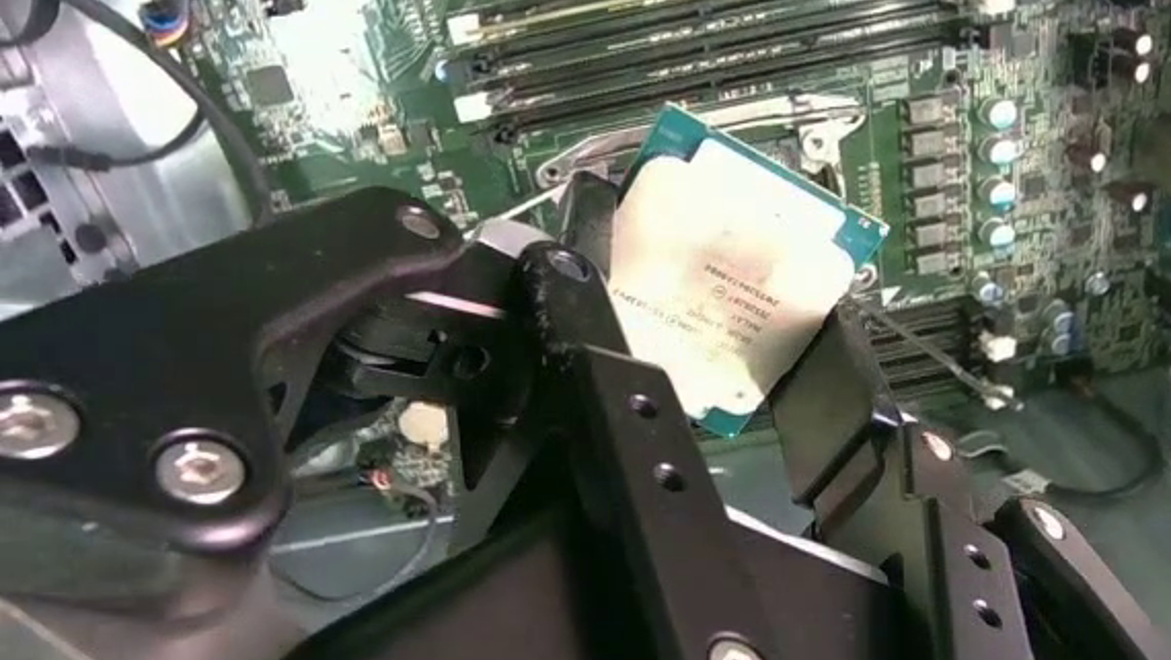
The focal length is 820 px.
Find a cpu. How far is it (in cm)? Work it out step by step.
Position in the image: (740, 276)
Endpoints: (615, 223), (813, 336)
Apparent span = √((813 − 615)² + (336 − 223)²) = 228 px
True span ≈ 4.1 cm
Distance from the camera = focal length × true span / apparent span = 820 × 4.1 / 228 = 14.7 cm
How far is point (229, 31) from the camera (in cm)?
23.2
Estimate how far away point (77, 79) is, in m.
0.25
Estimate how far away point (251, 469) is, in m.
0.06
